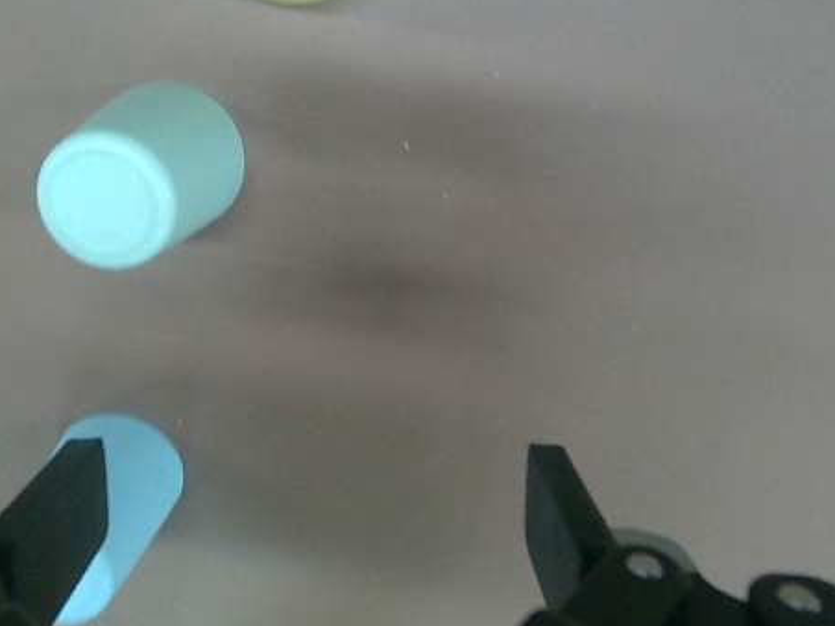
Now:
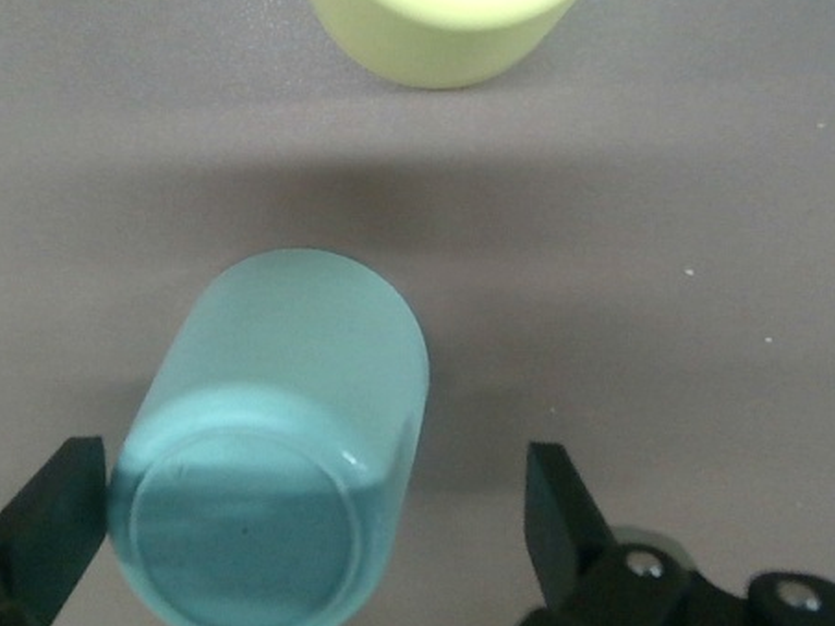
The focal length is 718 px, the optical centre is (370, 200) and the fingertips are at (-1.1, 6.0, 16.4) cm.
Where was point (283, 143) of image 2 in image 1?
[182, 15]
